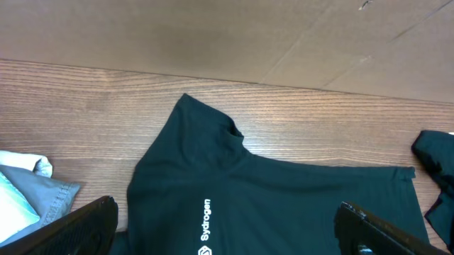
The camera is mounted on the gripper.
(1) how far is the grey garment seen at (50, 193) away from the gripper tips
No need to be exact. Tell me briefly.
Solution: Measured from the fingertips, the grey garment seen at (50, 193) is 321 mm away.
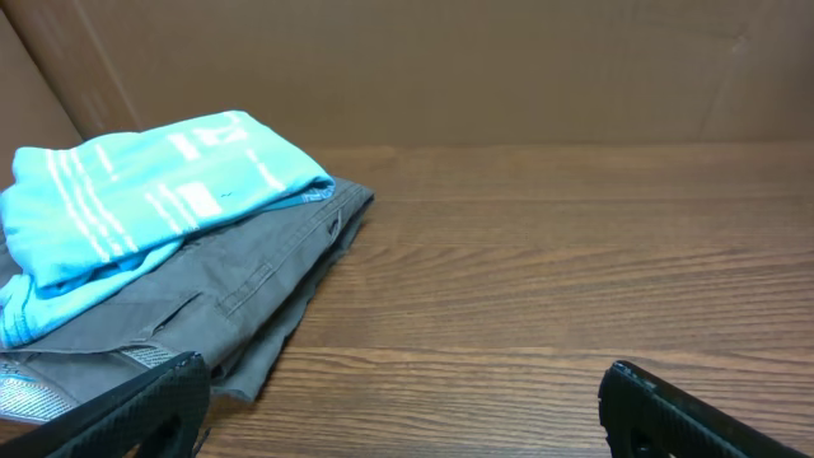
(2) how far is the grey garment seen at (216, 305) away from the gripper tips
No need to be exact. Tell me briefly.
Solution: Measured from the fingertips, the grey garment seen at (216, 305) is 185 mm away.
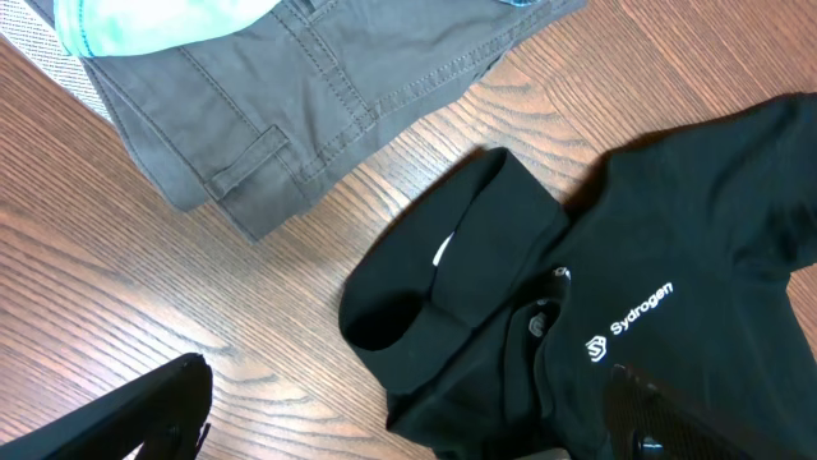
(3) how far is the black garment seen at (687, 244) away from the gripper tips
No need to be exact. Tell me briefly.
Solution: Measured from the fingertips, the black garment seen at (687, 244) is 339 mm away.
